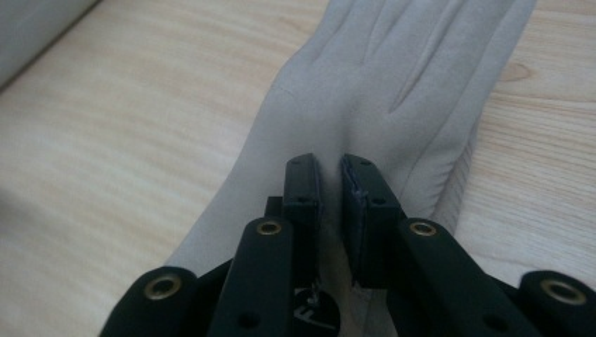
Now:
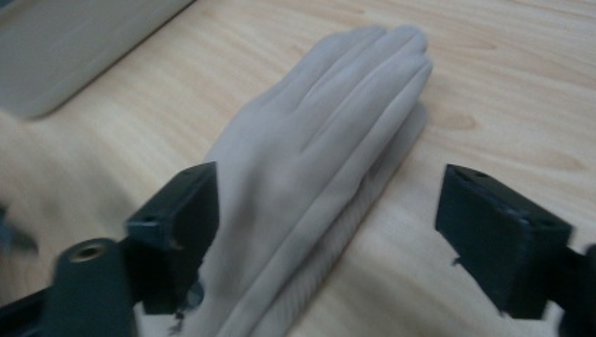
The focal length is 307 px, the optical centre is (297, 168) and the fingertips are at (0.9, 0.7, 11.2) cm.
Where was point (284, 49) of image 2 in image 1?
[270, 23]
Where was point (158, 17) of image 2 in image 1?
[76, 3]
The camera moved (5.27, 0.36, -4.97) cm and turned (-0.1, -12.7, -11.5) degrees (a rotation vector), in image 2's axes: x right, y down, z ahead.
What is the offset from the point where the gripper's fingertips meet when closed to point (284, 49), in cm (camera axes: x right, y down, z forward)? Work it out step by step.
In image 1: (270, 23)
Lens distortion: small
With the camera's turn undone = (270, 23) rotated by (0.1, 12.7, 11.5) degrees = (368, 24)
Disparity in x = 368 - 284 = 84 px
Pixels from centre = 368 - 297 = 71 px
Depth = (focal length * move right - pixels from centre * move ahead) / disparity = (307 * 5.27 - 71 * (-4.97)) / 84 = (1617.89 - (-352.87)) / 84 = 1970.76 / 84 = 23.5 cm
Right of the camera = (x - centre x) * depth / focal length = (284 - 297) * 23.5 / 307 = -1.0 cm
Down from the camera = (y - centre y) * depth / focal length = (49 - 168) * 23.5 / 307 = -9.1 cm
From the fingertips = (right, down, depth) - fingertips = (-1.0, -9.1, 23.5) - (0.9, 0.7, 11.2) = (-1.9, -9.8, 12.3) cm
If I closed now, would that point be between the fingertips? no
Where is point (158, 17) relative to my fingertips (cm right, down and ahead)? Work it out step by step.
In image 1: (76, 3)
Lens distortion: small
With the camera's turn undone = (76, 3) rotated by (0.1, 12.7, 11.5) degrees = (197, -10)
Disparity in x = 197 - 158 = 39 px
Pixels from centre = 197 - 297 = -100 px
Depth = (focal length * move right - pixels from centre * move ahead) / disparity = (307 * 5.27 - (-100) * (-4.97)) / 39 = (1617.89 - 497) / 39 = 1120.89 / 39 = 28.7 cm
Right of the camera: about -13.2 cm
Down from the camera: about -14.3 cm
From the fingertips = (right, down, depth) - fingertips = (-13.2, -14.3, 28.7) - (0.9, 0.7, 11.2) = (-14.1, -15.0, 17.5) cm
If I closed now, would that point be between the fingertips? no
